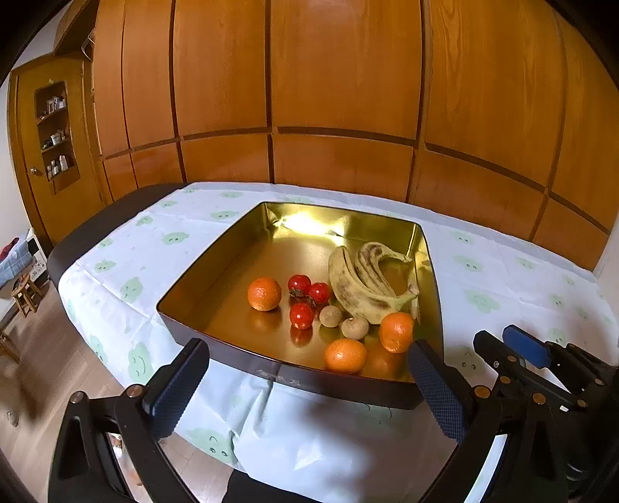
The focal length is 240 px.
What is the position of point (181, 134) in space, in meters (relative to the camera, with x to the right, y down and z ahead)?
(-0.437, -0.470, 0.643)

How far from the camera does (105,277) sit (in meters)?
0.327

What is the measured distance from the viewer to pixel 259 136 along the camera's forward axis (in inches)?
22.74

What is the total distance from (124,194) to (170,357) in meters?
1.216

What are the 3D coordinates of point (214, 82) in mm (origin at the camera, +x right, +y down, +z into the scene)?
(-273, -551, 498)

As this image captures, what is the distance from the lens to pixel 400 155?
0.487m

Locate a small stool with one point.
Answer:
(24, 294)

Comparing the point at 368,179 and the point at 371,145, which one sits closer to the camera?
the point at 371,145

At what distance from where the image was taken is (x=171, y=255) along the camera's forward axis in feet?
1.236

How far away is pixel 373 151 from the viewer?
1.654ft

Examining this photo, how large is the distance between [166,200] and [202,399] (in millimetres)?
613

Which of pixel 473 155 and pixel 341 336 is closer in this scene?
pixel 341 336

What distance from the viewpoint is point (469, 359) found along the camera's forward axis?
218 millimetres

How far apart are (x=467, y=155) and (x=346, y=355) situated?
53.0 centimetres

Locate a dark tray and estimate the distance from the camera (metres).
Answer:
(271, 373), 0.191 metres

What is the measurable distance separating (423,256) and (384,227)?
0.092 metres

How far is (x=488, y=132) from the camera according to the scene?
35.7 centimetres

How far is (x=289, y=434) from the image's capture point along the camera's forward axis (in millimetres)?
169

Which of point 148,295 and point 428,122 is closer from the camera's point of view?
point 148,295
